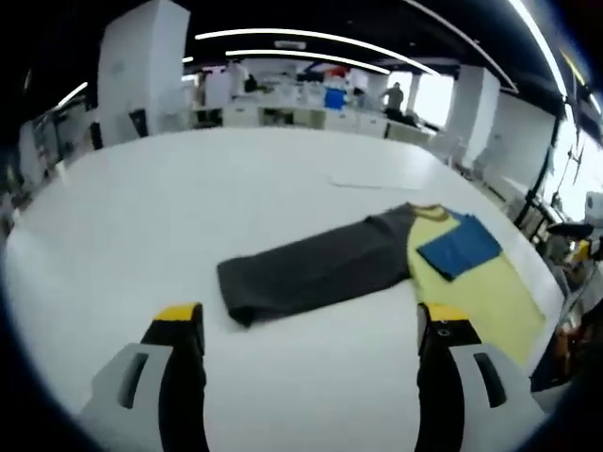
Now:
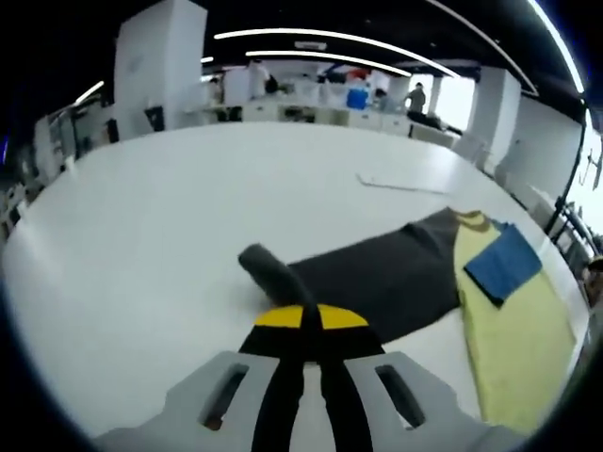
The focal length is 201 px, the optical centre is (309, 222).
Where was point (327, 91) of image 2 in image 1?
[305, 92]
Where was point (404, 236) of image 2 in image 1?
[364, 226]
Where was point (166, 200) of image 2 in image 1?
[166, 202]
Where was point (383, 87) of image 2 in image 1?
[362, 85]
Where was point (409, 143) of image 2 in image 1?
[381, 144]
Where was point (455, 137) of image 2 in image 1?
[431, 134]
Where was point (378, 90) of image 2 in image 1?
[356, 89]
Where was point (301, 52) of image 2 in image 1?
[280, 51]
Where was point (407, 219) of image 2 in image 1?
[368, 213]
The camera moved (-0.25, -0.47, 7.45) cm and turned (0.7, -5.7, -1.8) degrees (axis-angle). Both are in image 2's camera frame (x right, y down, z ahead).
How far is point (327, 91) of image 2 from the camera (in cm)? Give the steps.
Same point in image 1: (305, 92)
Lens distortion: too large to triangulate
Depth ≈ 192.0 cm
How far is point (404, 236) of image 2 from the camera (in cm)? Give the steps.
Same point in image 1: (364, 226)
Lens distortion: too large to triangulate
Depth ≈ 25.6 cm
